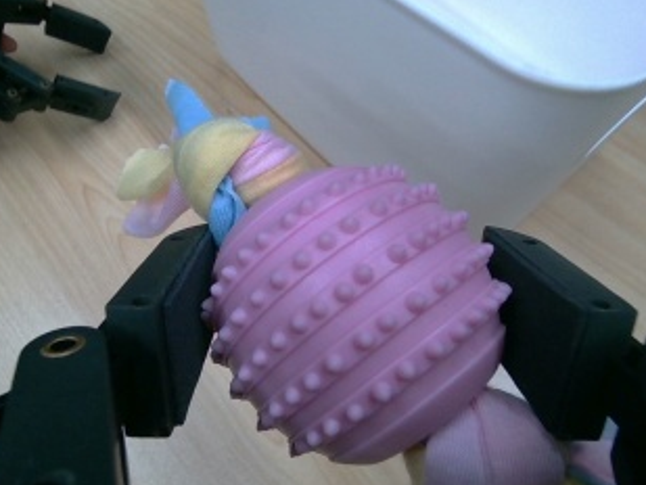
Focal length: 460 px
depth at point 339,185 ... 8.1 centimetres
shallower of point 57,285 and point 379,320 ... Point 379,320
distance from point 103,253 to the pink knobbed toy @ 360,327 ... 24.2 centimetres
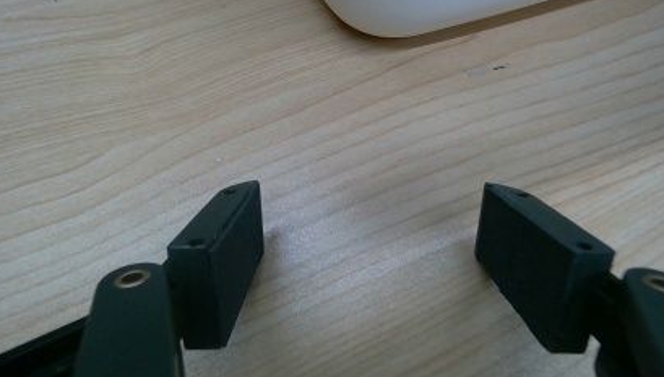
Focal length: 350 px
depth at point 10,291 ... 10.2 centimetres
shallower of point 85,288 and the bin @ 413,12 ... Point 85,288
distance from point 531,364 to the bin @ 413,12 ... 12.5 centimetres
